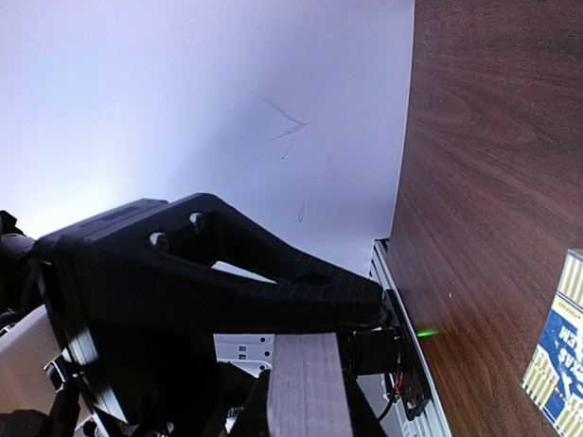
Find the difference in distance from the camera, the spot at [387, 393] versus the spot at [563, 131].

About 0.296 m

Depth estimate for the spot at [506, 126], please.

About 0.194 m

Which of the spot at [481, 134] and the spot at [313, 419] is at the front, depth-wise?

The spot at [313, 419]

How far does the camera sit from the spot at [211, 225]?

About 0.112 m

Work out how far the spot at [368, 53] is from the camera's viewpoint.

About 0.403 m

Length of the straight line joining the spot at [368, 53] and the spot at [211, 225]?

About 0.398 m

